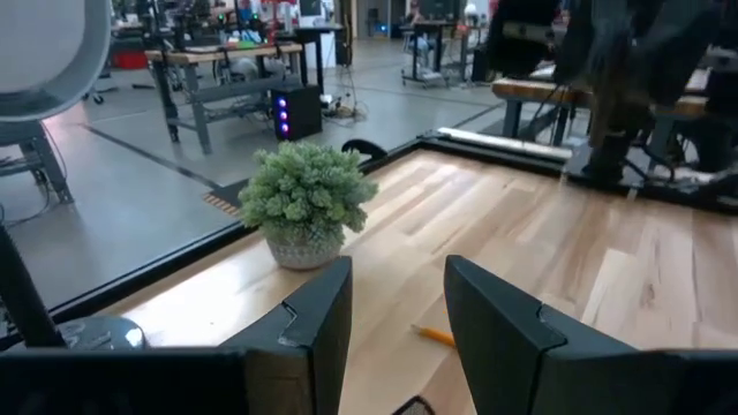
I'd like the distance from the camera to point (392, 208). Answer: 59.4 centimetres
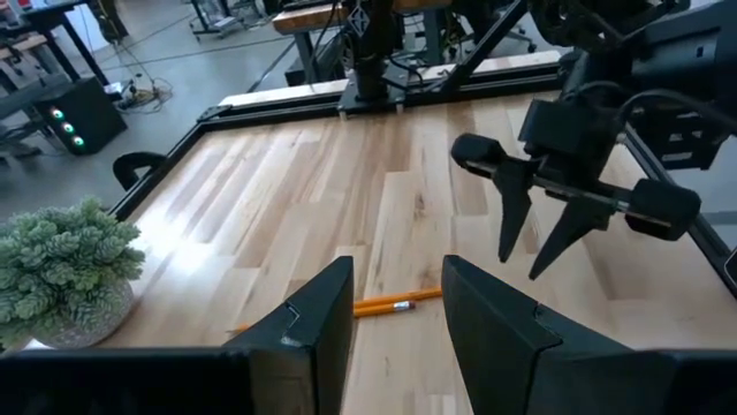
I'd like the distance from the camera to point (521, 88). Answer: 64.3 centimetres
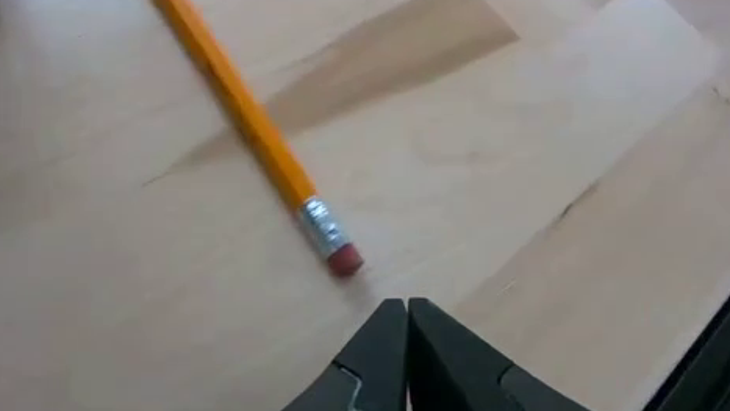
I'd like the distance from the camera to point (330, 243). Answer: 12.3 centimetres
